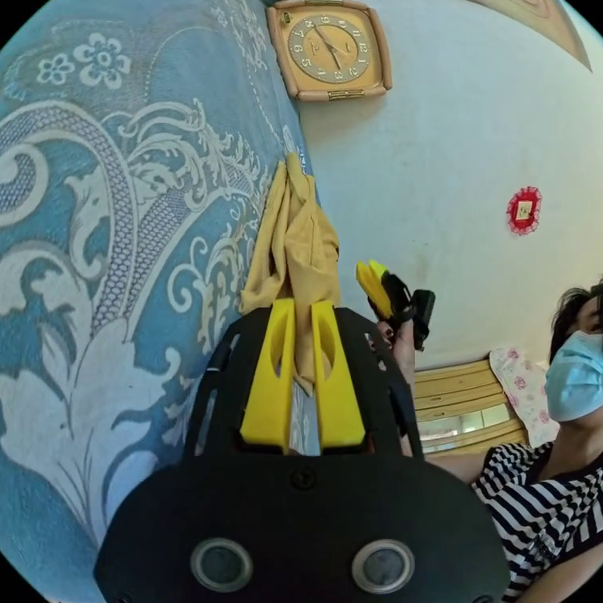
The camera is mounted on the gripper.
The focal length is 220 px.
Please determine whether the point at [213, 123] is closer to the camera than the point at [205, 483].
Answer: No
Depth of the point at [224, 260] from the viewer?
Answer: Its depth is about 17.1 centimetres.
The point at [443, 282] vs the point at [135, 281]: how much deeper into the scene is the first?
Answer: 118.8 centimetres farther.
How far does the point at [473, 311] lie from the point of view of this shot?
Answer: About 143.9 centimetres.
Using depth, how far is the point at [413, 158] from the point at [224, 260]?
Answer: Just about 104.0 centimetres.
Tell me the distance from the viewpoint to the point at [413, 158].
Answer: It's about 81.0 centimetres away.
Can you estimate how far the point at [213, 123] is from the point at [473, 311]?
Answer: Close to 191.2 centimetres.
